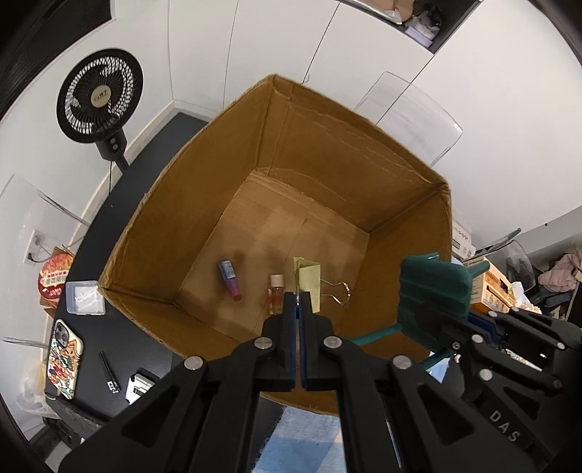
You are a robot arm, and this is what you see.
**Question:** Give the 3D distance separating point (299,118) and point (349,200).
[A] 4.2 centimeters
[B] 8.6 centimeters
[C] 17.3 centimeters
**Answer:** [C]

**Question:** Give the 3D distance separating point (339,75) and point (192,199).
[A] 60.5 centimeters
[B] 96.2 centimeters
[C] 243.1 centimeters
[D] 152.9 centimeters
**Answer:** [B]

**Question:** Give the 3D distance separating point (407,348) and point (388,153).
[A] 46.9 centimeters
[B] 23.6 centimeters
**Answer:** [B]

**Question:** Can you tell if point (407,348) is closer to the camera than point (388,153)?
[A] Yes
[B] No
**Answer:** [A]

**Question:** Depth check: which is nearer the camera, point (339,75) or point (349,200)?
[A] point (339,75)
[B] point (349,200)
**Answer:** [B]

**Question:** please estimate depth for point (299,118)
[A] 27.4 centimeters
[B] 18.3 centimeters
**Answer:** [A]

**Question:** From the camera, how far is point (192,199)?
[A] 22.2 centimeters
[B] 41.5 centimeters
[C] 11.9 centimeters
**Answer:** [A]

